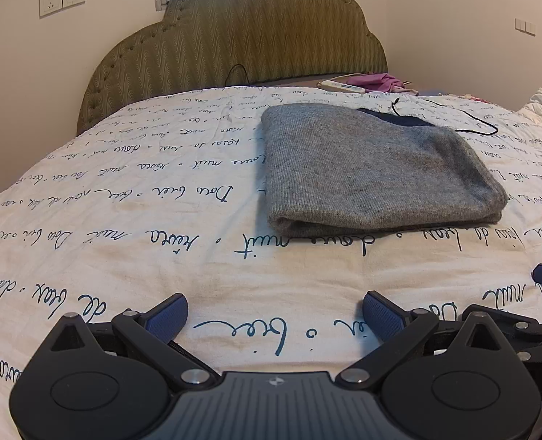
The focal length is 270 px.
lens-to-surface at (x=445, y=186) distance: 202mm
the surface at (x=450, y=144) / the surface at (x=317, y=49) distance: 1361mm
depth at the surface at (x=51, y=321): 124mm
